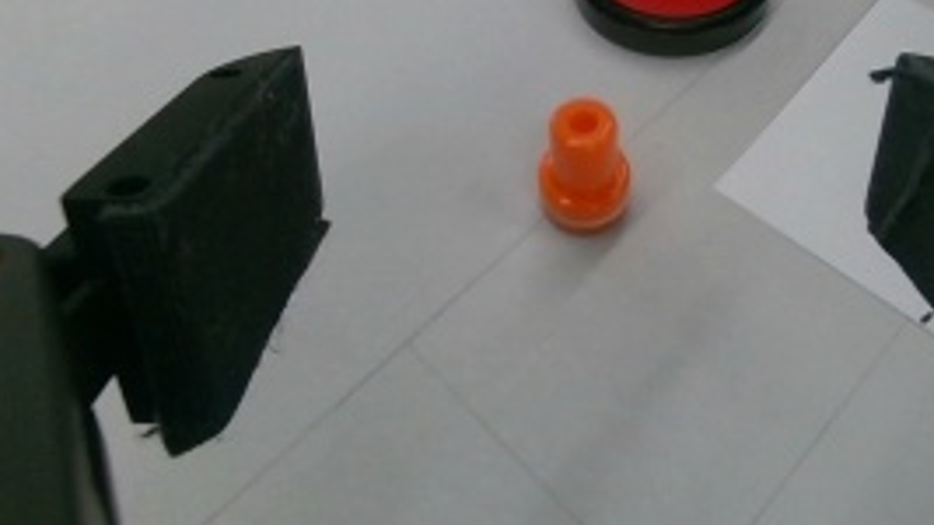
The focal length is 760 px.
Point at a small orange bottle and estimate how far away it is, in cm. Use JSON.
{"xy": [585, 162], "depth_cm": 19.7}
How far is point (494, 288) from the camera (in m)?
0.21
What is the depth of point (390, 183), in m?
0.23
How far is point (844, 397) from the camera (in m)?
0.19
